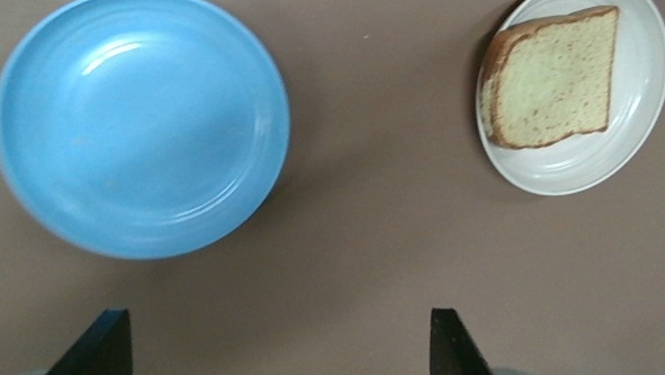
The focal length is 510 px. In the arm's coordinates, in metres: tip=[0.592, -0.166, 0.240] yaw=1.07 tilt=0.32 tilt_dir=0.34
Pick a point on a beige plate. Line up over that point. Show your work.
Beige plate: pixel (644, 57)
Spot straight below the gripper: (224, 121)
Gap right in the image ≈ 0.377 m
Gap up in the image ≈ 0.027 m
Image right, in the arm's axes = (cos(yaw), sin(yaw)) = (cos(1.07), sin(1.07)) = (0.480, 0.877)
Image up, in the arm's axes = (-sin(yaw), cos(yaw)) = (-0.877, 0.480)
Move = gap right · image right + gap up · image up = 0.377 · (0.480, 0.877) + 0.027 · (-0.877, 0.480) = (0.157, 0.344) m
New position = tip + move = (0.592, -0.166) + (0.157, 0.344) = (0.749, 0.178) m
Distance to move = √(0.157² + 0.344²) = 0.378 m
Lined up before moving (within 0.02 m)? 0.378 ≥ 0.02, so no
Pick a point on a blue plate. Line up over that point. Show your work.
Blue plate: pixel (142, 122)
Spot straight below the gripper: (224, 121)
Gap right in the image ≈ -0.060 m
Gap up in the image ≈ 0.005 m
Image right, in the arm's axes = (cos(yaw), sin(yaw)) = (cos(1.07), sin(1.07)) = (0.480, 0.877)
Image up, in the arm's axes = (-sin(yaw), cos(yaw)) = (-0.877, 0.480)
Move = gap right · image right + gap up · image up = -0.060 · (0.480, 0.877) + 0.005 · (-0.877, 0.480) = (-0.033, -0.050) m
New position = tip + move = (0.592, -0.166) + (-0.033, -0.050) = (0.559, -0.216) m
Distance to move = √((-0.033)² + (-0.050)²) = 0.060 m
Lined up before moving (within 0.02 m)? 0.060 ≥ 0.02, so no
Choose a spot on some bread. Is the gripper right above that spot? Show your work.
Bread: pixel (554, 76)
Spot straight below the gripper: (224, 121)
Gap right in the image ≈ 0.274 m
Gap up in the image ≈ 0.019 m
Image right, in the arm's axes = (cos(yaw), sin(yaw)) = (cos(1.07), sin(1.07)) = (0.480, 0.877)
Image up, in the arm's axes = (-sin(yaw), cos(yaw)) = (-0.877, 0.480)
Move = gap right · image right + gap up · image up = 0.274 · (0.480, 0.877) + 0.019 · (-0.877, 0.480) = (0.115, 0.249) m
New position = tip + move = (0.592, -0.166) + (0.115, 0.249) = (0.707, 0.083) m
Distance to move = √(0.115² + 0.249²) = 0.274 m
Lined up (within 0.02 m)? 0.274 ≥ 0.02, so no
